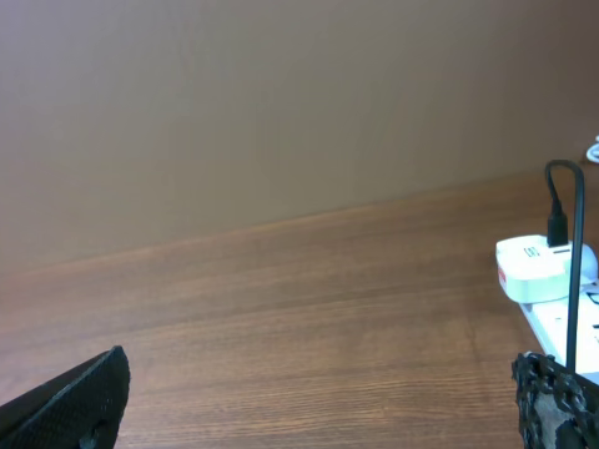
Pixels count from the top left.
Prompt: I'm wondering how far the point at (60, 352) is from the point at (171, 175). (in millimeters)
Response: 285 millimetres

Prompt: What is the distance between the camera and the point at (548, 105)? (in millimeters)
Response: 528 millimetres

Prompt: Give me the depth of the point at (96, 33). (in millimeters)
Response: 558 millimetres

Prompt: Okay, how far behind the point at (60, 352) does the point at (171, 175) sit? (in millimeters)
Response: 159 millimetres

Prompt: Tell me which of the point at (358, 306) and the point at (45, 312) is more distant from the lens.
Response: The point at (45, 312)

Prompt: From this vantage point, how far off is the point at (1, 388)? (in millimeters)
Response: 450 millimetres

